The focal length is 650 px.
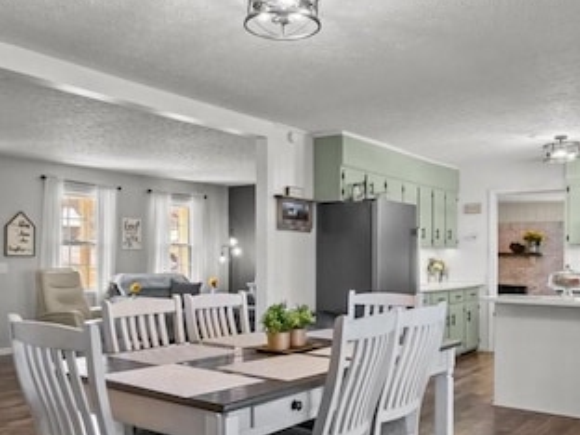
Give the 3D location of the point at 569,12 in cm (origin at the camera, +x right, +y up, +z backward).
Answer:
(132, 96, -327)

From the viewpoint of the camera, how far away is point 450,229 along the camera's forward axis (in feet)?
26.6

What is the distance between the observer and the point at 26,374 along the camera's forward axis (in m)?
1.92

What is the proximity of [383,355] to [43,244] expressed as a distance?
254 inches

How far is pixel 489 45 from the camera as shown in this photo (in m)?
3.74

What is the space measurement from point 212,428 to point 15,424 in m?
3.05

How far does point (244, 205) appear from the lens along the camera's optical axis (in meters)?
10.2

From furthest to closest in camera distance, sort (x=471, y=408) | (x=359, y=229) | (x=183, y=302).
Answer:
(x=359, y=229) > (x=471, y=408) > (x=183, y=302)

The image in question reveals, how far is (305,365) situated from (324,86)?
2541 millimetres

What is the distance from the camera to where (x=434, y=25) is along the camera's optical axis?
134 inches

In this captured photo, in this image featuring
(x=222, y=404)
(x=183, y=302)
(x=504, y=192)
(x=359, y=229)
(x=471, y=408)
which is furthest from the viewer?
(x=504, y=192)

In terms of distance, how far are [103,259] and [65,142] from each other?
2246 millimetres

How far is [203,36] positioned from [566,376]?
3.49 meters

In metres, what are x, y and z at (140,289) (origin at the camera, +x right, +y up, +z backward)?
(-1.89, -0.90, -7.97)

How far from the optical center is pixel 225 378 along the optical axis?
2164 millimetres

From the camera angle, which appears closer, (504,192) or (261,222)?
(261,222)

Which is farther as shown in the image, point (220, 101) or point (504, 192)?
point (504, 192)

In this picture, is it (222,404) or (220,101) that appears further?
(220,101)

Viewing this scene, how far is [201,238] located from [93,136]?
12.3 feet

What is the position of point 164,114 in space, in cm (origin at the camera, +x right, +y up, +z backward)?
(-91, 73, -469)

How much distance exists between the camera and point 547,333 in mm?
4857

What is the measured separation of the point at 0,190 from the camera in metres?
7.41

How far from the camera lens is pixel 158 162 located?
7.97 meters
